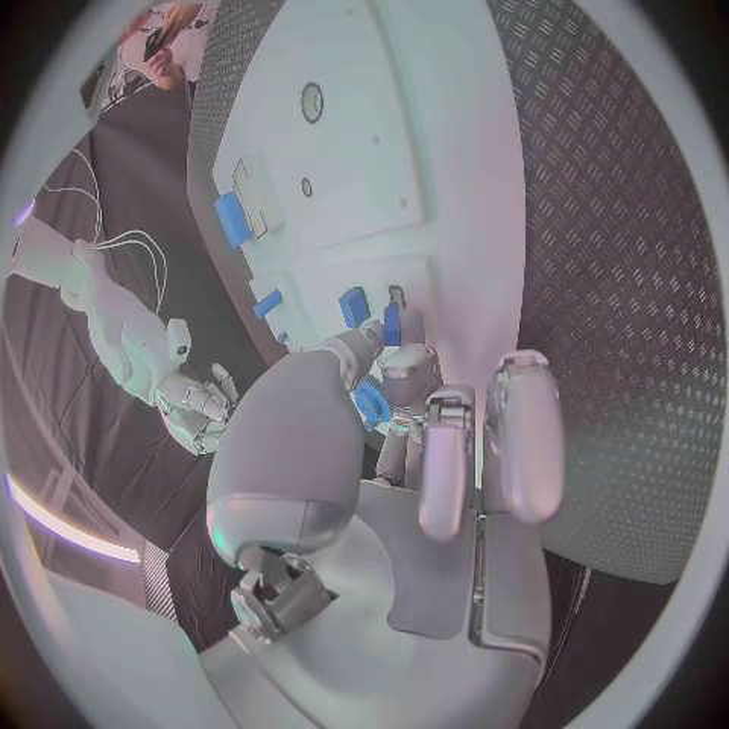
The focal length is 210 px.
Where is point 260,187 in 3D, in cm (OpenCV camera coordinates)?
(-10.3, -13.7, 15.2)

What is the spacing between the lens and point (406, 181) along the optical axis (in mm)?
87

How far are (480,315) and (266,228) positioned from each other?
19.7 centimetres

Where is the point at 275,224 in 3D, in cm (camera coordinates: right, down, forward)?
(-9.2, -11.4, 17.4)

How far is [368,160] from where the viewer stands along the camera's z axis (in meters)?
0.09

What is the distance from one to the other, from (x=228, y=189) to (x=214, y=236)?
23.4cm

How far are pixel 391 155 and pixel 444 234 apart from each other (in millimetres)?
43

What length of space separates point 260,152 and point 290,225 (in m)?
0.07

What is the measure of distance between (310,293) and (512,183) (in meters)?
0.20

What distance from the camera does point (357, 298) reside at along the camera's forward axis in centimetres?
14.9

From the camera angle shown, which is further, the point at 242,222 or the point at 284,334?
the point at 284,334

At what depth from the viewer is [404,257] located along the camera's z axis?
11.6 cm

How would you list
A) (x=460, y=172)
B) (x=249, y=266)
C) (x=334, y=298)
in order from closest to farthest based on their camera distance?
1. (x=460, y=172)
2. (x=334, y=298)
3. (x=249, y=266)

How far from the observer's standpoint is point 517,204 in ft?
0.22

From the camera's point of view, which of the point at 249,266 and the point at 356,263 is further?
the point at 249,266

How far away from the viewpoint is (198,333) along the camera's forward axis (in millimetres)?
870

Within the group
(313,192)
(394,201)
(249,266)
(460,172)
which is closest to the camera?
(460,172)

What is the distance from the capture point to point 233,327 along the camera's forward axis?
1.02 meters

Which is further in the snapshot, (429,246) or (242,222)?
(242,222)

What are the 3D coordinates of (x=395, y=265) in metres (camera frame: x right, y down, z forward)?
(0.017, -0.051, 0.122)

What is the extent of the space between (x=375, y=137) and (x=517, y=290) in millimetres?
97

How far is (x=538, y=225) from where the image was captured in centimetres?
6.8

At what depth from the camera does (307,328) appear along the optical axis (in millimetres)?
265
